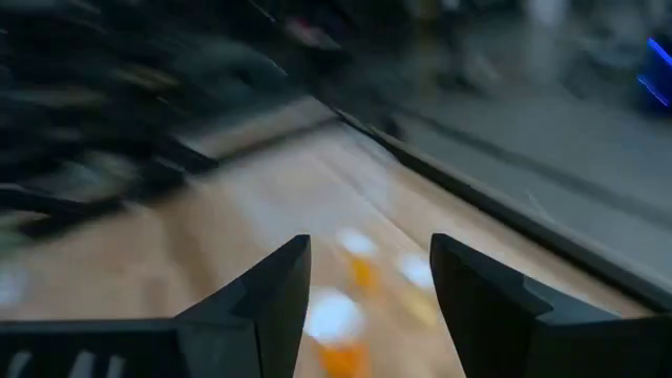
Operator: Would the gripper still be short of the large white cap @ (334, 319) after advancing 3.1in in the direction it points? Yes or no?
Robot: yes
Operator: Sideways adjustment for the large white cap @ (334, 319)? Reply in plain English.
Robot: Around 0.9in left.
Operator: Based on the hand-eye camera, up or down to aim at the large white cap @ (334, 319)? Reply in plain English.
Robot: Down, in the camera frame.
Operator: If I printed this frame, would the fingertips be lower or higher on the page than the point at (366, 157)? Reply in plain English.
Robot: In the frame, the fingertips appear lower than the point at (366, 157).
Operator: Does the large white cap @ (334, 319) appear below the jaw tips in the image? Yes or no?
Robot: Yes.
